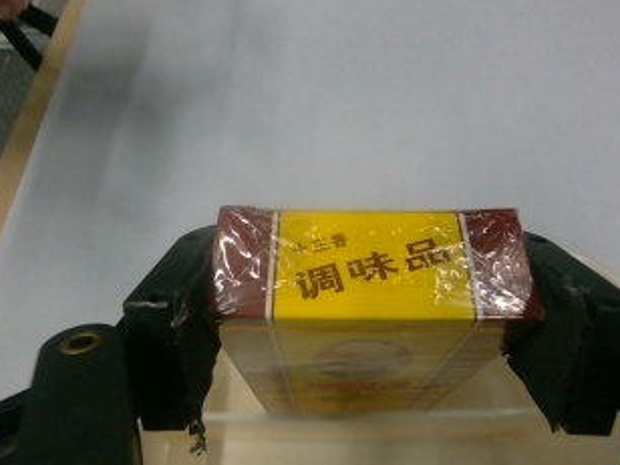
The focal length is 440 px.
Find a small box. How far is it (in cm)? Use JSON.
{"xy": [373, 302], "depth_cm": 6.6}
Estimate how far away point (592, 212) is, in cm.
23.0
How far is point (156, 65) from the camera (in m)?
0.284
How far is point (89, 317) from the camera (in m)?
0.209
